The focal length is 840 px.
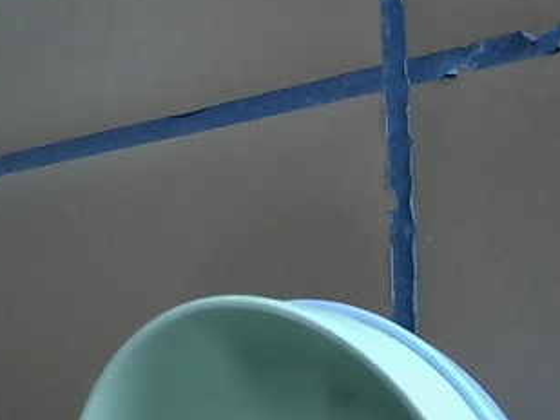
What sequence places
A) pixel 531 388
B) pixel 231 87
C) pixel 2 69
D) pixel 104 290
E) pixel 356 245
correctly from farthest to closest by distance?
pixel 2 69, pixel 104 290, pixel 231 87, pixel 356 245, pixel 531 388

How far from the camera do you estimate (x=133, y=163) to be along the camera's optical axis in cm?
36.1

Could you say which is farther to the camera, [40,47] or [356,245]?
[40,47]

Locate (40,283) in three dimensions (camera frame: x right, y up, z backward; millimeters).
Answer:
(-104, -32, -382)

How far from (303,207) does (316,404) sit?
0.07 metres

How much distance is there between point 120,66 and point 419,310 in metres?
0.18

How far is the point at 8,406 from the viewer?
1.250 feet

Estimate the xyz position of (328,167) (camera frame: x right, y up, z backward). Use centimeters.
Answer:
(1.8, 1.5, -30.2)

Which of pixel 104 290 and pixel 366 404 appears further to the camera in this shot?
pixel 104 290

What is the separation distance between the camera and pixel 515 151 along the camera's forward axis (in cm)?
26.1

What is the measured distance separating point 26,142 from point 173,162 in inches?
3.78

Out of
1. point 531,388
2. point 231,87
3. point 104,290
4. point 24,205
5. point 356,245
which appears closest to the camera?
point 531,388

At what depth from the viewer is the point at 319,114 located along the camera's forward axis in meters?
0.31

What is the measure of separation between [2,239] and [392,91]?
8.20 inches

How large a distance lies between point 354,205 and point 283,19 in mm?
84

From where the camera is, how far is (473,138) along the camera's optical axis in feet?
0.89

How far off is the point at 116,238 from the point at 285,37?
4.37 inches

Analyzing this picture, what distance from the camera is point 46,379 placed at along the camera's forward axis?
0.37 metres

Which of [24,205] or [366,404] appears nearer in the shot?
[366,404]

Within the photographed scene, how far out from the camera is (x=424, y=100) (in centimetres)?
28.3

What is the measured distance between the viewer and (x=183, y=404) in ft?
0.86

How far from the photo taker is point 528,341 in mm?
251

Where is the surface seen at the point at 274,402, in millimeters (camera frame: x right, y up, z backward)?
(-1, -59, -264)
